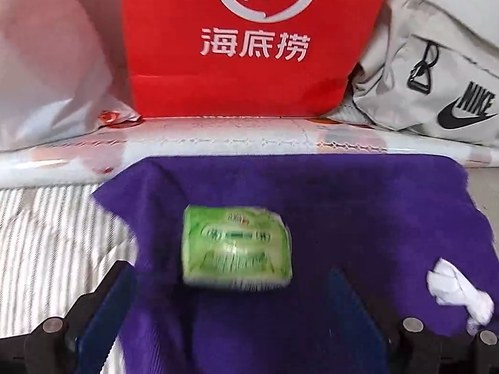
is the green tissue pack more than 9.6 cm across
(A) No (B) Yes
A
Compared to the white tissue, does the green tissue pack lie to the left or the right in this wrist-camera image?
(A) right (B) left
B
